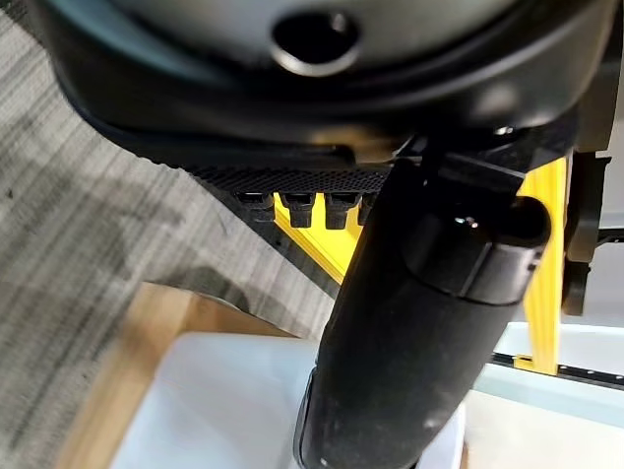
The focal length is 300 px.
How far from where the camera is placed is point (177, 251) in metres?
0.551

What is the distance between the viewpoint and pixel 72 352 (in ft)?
1.443

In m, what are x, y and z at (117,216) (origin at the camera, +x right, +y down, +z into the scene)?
(-0.309, -0.028, 0.489)

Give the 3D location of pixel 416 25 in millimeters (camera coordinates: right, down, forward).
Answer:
(14, -29, 41)

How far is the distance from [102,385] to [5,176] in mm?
309

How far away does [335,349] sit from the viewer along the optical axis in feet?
0.229

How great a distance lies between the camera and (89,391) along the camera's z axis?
1.470ft

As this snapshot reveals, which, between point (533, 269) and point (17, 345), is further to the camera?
point (17, 345)

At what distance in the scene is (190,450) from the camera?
10.28 inches

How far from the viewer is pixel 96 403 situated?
1.360 ft

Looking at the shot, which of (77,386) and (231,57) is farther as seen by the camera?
(77,386)

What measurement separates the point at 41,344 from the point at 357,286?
21.23 inches

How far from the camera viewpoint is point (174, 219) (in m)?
0.550

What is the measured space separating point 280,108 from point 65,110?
55.4 centimetres

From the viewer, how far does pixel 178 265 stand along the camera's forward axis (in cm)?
55.1

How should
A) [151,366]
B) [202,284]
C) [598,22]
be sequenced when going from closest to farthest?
[598,22]
[151,366]
[202,284]

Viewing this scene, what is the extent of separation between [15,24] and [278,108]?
0.593m

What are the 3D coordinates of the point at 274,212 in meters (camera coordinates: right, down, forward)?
(-0.017, -0.010, 0.137)

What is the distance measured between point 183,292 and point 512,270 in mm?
432

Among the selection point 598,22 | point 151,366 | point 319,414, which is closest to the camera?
point 598,22

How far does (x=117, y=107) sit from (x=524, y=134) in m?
0.069

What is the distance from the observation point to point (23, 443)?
39.1 centimetres
